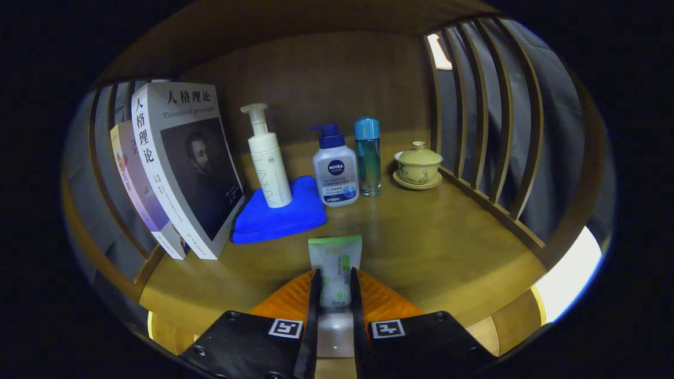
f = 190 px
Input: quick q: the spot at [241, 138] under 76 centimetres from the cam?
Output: yes
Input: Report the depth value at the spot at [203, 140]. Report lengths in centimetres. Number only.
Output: 21.3
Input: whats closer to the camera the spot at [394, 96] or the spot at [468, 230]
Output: spot at [468, 230]
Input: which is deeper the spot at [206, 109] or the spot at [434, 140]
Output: spot at [434, 140]
